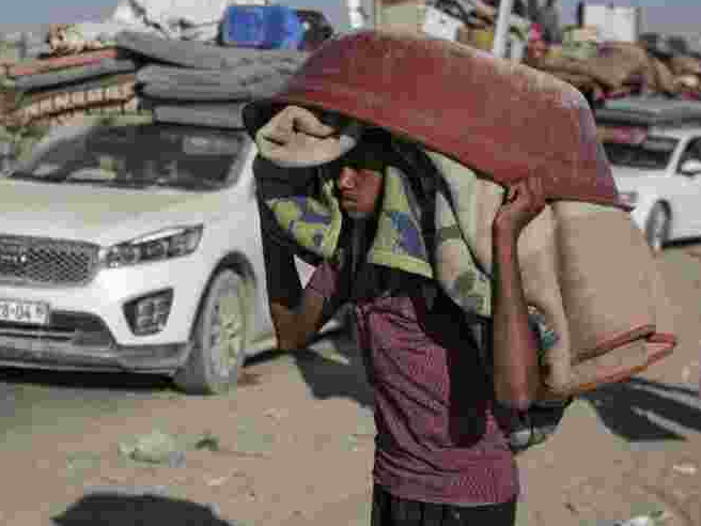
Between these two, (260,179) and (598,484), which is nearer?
(260,179)

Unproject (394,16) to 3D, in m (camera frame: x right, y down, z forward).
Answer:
(0.47, -2.61, 14.80)

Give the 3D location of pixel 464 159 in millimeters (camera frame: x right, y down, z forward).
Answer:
(240, -217, 2941)

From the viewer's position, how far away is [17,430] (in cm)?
746

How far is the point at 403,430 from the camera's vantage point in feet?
10.8

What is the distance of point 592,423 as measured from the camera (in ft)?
27.6

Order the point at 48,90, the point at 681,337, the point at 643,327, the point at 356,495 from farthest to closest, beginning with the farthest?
the point at 681,337 > the point at 48,90 > the point at 356,495 > the point at 643,327

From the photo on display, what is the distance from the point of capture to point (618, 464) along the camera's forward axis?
295 inches

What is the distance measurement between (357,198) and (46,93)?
264 inches

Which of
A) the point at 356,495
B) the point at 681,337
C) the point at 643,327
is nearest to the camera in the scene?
the point at 643,327

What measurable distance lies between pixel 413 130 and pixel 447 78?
0.16 metres

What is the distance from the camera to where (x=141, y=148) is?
934 centimetres

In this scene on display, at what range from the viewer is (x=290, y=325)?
358 centimetres

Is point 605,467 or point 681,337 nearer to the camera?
point 605,467

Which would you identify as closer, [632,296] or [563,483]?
[632,296]

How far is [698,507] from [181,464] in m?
2.51

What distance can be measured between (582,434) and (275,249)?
194 inches

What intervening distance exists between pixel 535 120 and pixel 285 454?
441cm

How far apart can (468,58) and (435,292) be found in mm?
527

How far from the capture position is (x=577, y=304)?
2926 mm

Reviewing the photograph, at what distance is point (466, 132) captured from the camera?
2979 millimetres

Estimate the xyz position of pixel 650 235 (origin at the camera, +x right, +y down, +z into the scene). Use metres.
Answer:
(3.81, -0.35, 17.69)

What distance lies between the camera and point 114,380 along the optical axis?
8940 mm
